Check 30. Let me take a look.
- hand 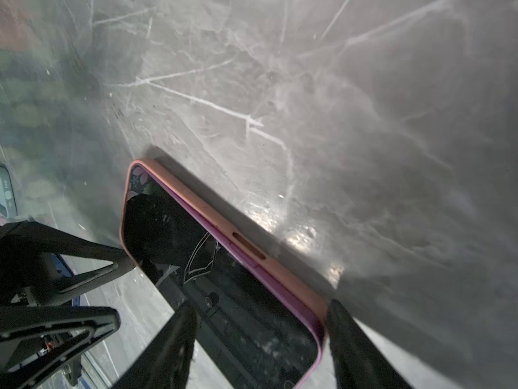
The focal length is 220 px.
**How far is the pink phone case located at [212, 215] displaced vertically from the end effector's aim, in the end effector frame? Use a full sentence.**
To line the gripper up with the pink phone case located at [212, 215] in its own frame, it must move 20 millimeters up.

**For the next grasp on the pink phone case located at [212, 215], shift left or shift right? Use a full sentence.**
Relative to my fingers, the pink phone case located at [212, 215] is on my left.

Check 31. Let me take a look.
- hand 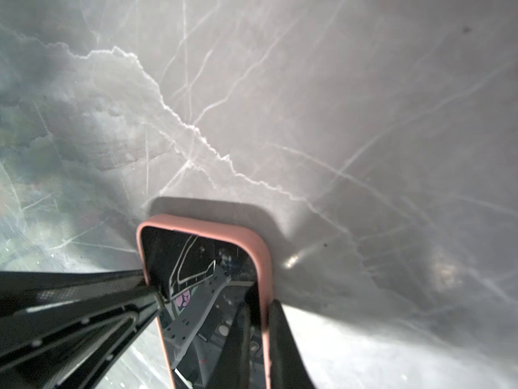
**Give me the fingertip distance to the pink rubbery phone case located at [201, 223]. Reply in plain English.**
Distance from the fingertips to the pink rubbery phone case located at [201, 223]: 44 millimeters.

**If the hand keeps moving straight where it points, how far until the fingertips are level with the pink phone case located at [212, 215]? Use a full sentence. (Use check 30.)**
For the fingertips to be even with the pink phone case located at [212, 215], the arm must advance 39 millimeters.

